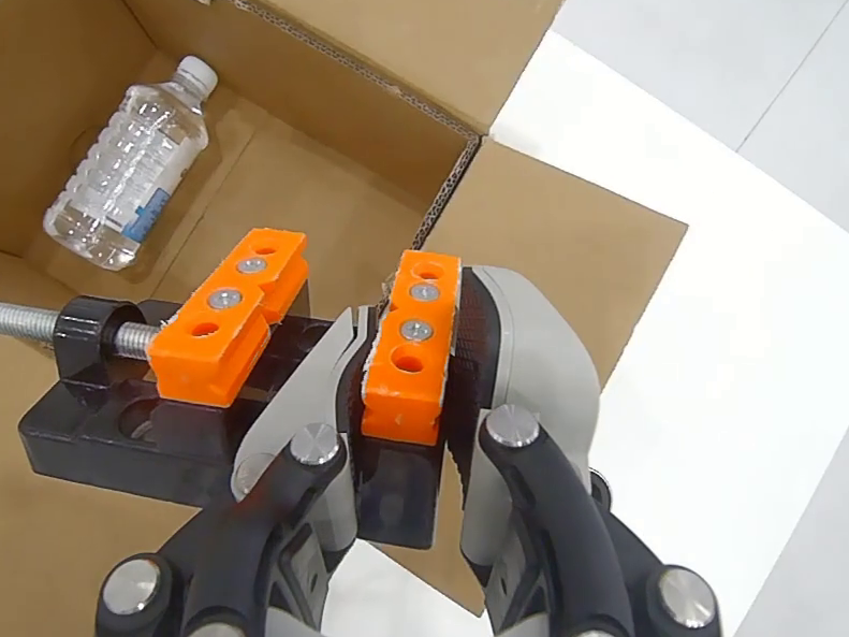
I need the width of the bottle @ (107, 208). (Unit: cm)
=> 7.0 cm.
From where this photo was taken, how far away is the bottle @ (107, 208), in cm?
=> 39.7 cm.
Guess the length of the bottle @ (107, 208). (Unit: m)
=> 0.186 m.
